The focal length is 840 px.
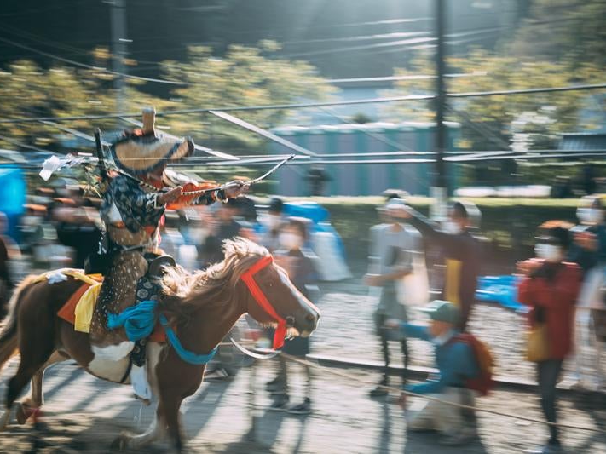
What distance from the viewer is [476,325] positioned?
10496 mm

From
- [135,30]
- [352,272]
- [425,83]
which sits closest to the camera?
[352,272]

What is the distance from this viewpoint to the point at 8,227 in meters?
14.9

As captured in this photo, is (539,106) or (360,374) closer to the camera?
(360,374)

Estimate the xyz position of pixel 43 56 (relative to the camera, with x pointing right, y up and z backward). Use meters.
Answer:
(-7.99, 5.25, -25.91)

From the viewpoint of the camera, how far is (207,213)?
9.23m

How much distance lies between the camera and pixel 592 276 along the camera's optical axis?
798 cm

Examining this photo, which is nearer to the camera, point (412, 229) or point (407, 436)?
point (407, 436)

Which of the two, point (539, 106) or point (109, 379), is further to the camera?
point (539, 106)

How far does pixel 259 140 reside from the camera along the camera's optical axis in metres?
15.6

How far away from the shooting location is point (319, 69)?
97.7 feet

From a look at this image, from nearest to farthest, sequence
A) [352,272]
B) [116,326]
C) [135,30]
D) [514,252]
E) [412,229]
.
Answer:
1. [116,326]
2. [412,229]
3. [514,252]
4. [352,272]
5. [135,30]

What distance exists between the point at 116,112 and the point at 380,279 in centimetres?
1062

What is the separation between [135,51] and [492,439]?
2264cm

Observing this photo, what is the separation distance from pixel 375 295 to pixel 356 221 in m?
3.57

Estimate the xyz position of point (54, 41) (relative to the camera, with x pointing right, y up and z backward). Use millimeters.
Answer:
(-7970, 5971, -27019)

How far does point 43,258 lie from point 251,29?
15.9 meters

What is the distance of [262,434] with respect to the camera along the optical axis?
22.7 ft

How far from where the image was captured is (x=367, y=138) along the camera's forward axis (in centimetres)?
1770

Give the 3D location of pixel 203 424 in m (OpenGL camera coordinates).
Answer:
(-0.85, -1.68, -7.16)

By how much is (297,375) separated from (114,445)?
287 cm

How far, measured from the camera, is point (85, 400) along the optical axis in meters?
7.89

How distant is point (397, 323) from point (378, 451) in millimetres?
1713
